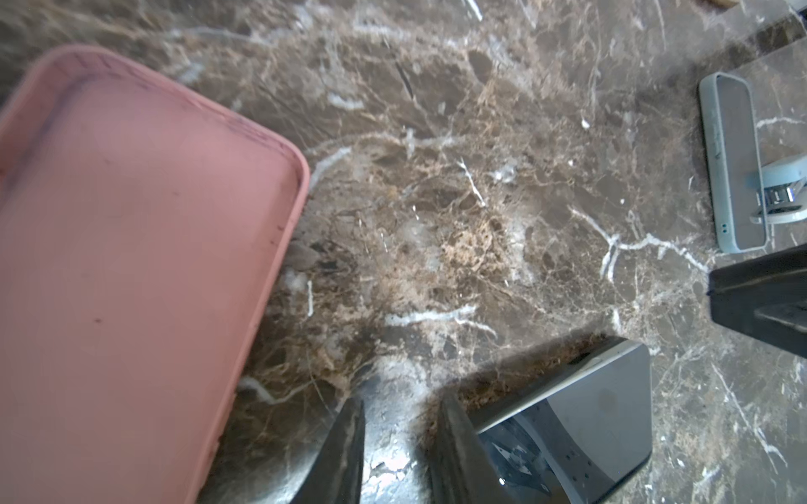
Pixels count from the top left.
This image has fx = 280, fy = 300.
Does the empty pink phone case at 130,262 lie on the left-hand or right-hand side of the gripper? left
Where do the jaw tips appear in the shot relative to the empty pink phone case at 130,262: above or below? below
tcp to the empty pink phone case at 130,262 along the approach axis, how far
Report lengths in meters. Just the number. 0.016
